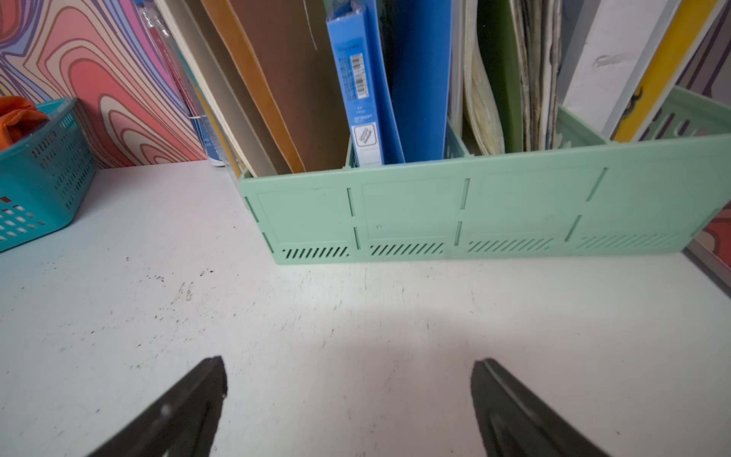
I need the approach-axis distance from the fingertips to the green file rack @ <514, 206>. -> Around 0.116 metres.
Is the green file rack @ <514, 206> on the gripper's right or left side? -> Right.
